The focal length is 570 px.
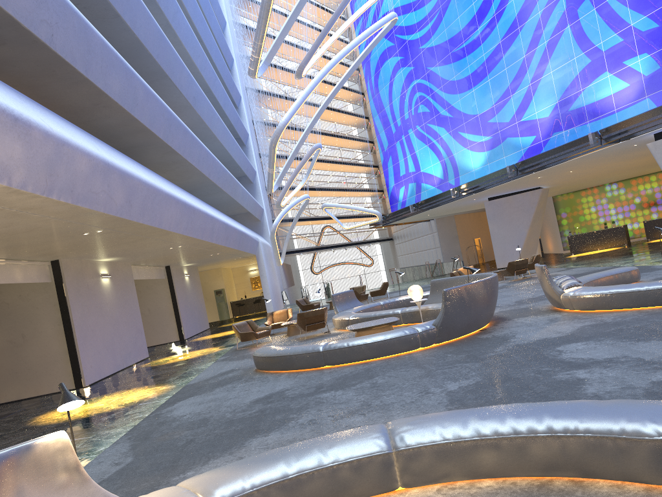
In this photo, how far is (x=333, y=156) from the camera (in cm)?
5294

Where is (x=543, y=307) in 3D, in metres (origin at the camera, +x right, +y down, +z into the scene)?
(4.70, 0.88, 12.69)

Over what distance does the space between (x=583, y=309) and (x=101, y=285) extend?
1351cm

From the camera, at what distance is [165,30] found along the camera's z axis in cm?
2144

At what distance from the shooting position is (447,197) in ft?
105

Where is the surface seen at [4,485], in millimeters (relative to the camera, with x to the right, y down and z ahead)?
(-2019, 1345, 3547)

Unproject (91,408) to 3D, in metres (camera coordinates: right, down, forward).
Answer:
(-4.70, 2.76, 11.24)

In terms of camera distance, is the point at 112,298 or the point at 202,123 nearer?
the point at 112,298

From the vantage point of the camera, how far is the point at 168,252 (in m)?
19.5

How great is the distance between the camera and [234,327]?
55.0ft

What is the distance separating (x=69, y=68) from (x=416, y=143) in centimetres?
2676

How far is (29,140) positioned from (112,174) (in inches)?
108

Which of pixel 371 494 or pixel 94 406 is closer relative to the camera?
pixel 371 494

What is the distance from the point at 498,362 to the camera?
26.3ft

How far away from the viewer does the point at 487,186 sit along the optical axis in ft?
88.3

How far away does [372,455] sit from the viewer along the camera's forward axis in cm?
411

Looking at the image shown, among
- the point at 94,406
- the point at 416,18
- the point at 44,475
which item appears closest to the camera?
the point at 44,475

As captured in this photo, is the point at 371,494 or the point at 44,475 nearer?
the point at 44,475

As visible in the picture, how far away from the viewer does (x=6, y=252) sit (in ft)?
39.9

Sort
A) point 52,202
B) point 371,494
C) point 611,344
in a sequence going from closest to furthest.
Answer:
1. point 371,494
2. point 611,344
3. point 52,202

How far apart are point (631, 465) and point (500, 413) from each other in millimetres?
930

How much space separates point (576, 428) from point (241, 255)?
88.2 feet

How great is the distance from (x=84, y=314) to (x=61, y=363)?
1.48 metres
